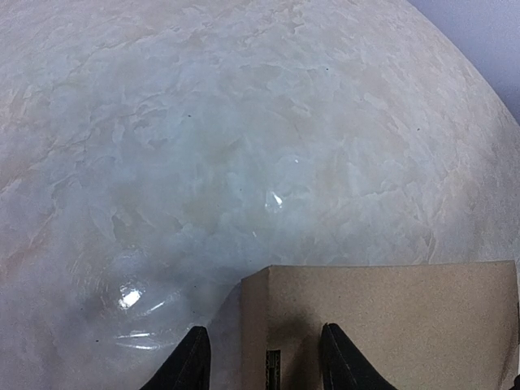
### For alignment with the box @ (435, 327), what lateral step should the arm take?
8.1 centimeters to the right.

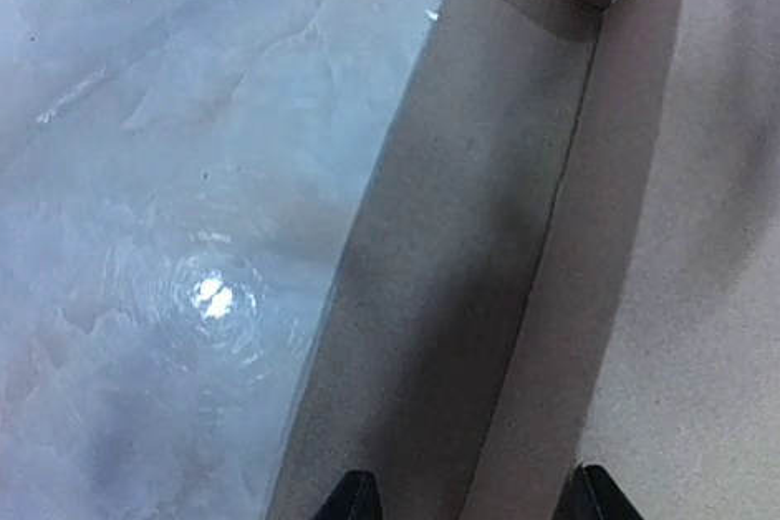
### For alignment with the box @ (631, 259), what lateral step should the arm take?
3.0 centimeters to the right.

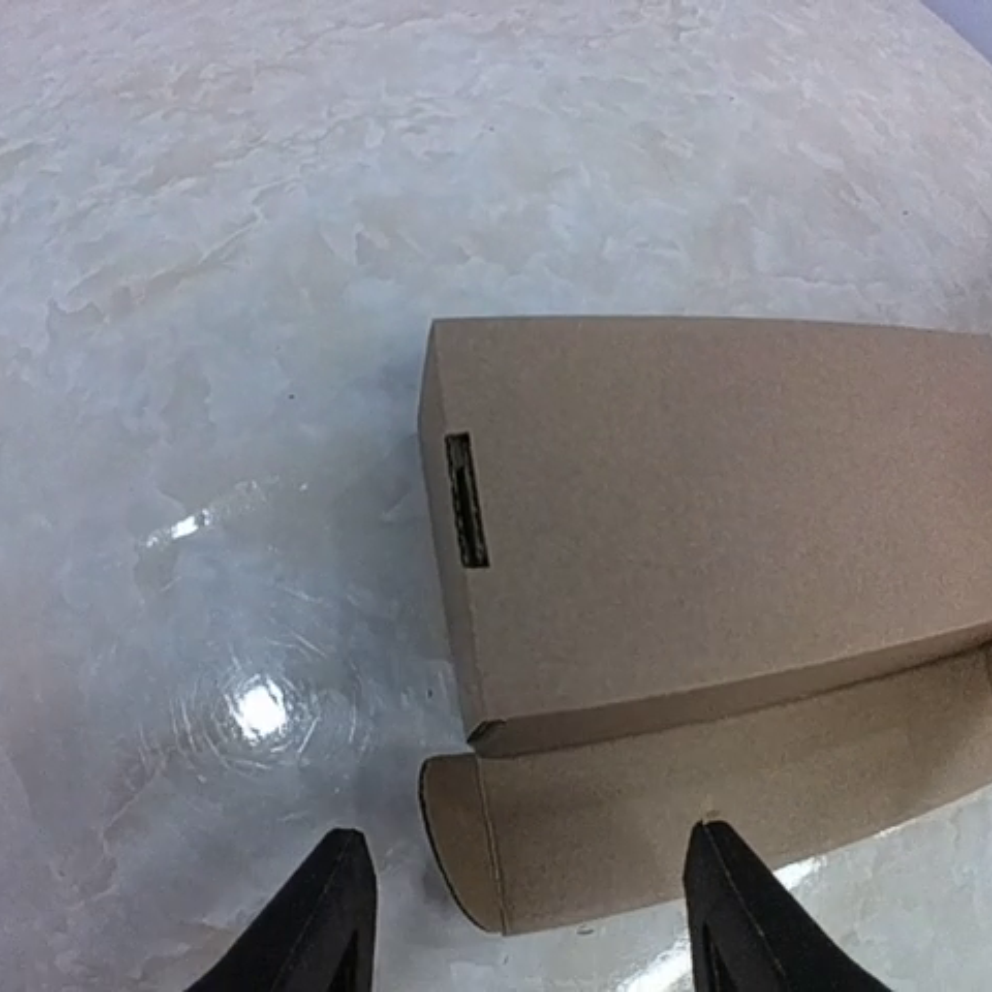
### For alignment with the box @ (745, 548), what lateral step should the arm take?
4.9 centimeters to the right.

